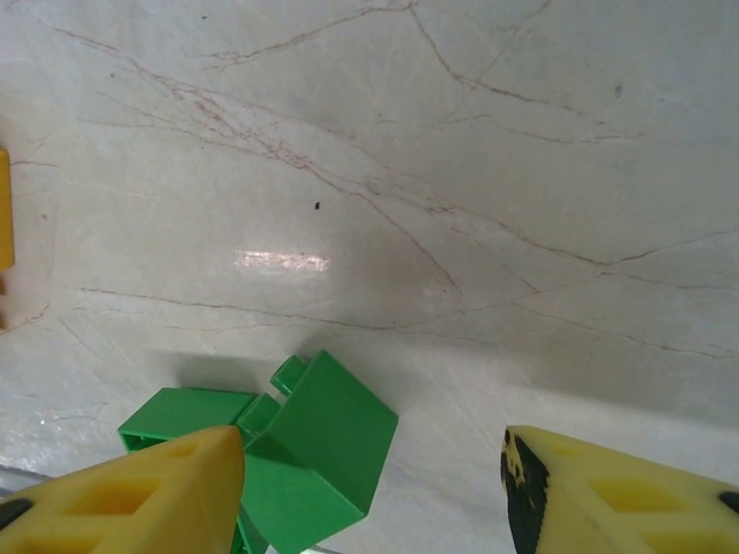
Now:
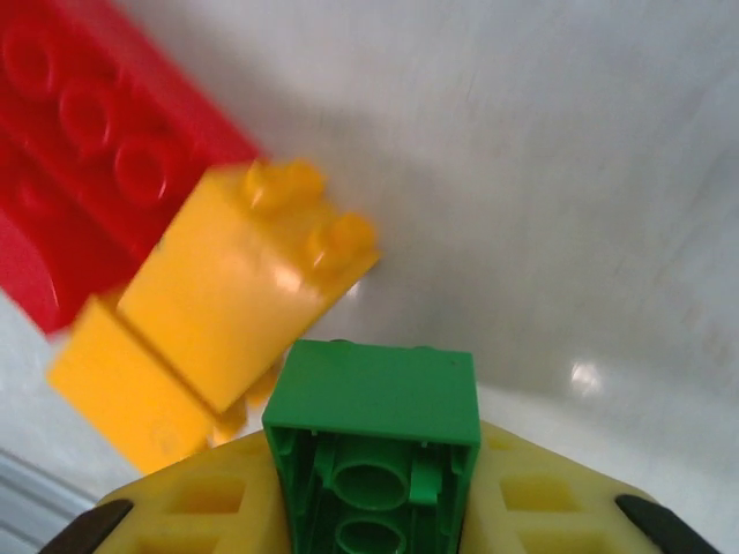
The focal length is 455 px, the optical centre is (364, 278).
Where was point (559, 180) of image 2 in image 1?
[34, 20]
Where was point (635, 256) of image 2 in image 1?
[114, 59]
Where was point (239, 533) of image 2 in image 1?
on the gripper
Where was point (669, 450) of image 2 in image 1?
[244, 224]
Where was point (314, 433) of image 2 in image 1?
on the gripper
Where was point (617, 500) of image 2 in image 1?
on the gripper
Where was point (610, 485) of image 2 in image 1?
on the gripper
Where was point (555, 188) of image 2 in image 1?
[37, 28]
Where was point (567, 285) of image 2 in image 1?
[96, 109]
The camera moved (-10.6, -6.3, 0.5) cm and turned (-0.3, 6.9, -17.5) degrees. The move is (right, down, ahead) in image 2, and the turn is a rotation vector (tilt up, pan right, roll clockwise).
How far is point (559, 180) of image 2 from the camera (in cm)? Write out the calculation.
In image 1: (34, 20)
Lens distortion: small
With the camera's turn undone = (34, 20) rotated by (0.3, -6.9, 17.5) degrees = (48, -111)
Parallax in x = 48 − 559 = -511 px
Pixels from centre = 48 − 364 = -316 px
Depth = (focal length × move right − pixels from centre × move ahead) ÷ parallax = (455 × (-10.6) − (-316) × 0.5) ÷ (-511) = (-4823 − (-158)) ÷ (-511) = -4665 ÷ (-511) = 9.1 cm
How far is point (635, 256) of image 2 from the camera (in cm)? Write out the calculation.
In image 1: (114, 59)
Lens distortion: small
With the camera's turn undone = (114, 59) rotated by (0.3, -6.9, 17.5) degrees = (124, -37)
Parallax in x = 124 − 635 = -511 px
Pixels from centre = 124 − 364 = -240 px
Depth = (focal length × move right − pixels from centre × move ahead) ÷ parallax = (455 × (-10.6) − (-240) × 0.5) ÷ (-511) = (-4823 − (-120)) ÷ (-511) = -4703 ÷ (-511) = 9.2 cm
